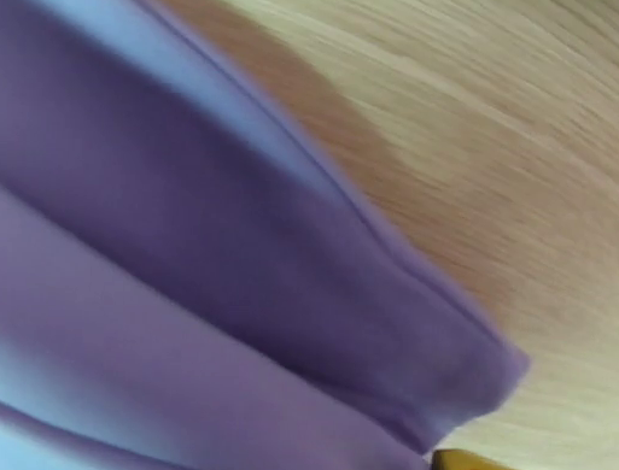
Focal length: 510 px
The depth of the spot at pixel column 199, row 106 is 9.6 centimeters.
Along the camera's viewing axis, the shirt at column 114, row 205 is 9.9 centimeters out.
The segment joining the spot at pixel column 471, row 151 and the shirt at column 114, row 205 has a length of 7.7 centimeters.
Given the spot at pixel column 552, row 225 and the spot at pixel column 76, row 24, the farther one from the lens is the spot at pixel column 552, row 225.
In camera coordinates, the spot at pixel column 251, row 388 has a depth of 8.3 centimeters.
